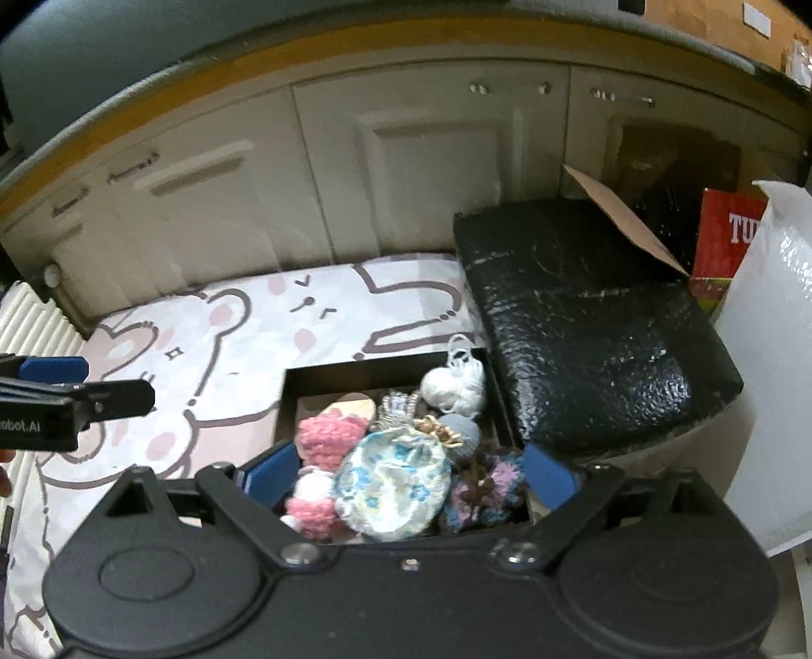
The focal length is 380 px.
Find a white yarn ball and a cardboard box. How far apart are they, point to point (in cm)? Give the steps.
White yarn ball: pixel (452, 385), depth ≈ 33.1 cm
Cardboard box: pixel (623, 217), depth ≈ 37.0 cm
Gap across the image ≈ 28.1 cm
Depth gap = 37.0 - 33.1 = 3.9 cm
Distance = √(gap across the image² + depth gap²) = √(28.1² + 3.9²) = 28.4 cm
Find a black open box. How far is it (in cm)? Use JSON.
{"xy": [295, 385], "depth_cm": 35.9}
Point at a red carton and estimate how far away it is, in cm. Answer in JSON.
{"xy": [726, 232], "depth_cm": 30.9}
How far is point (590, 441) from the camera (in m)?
0.269
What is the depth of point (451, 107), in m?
0.394
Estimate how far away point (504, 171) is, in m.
0.465
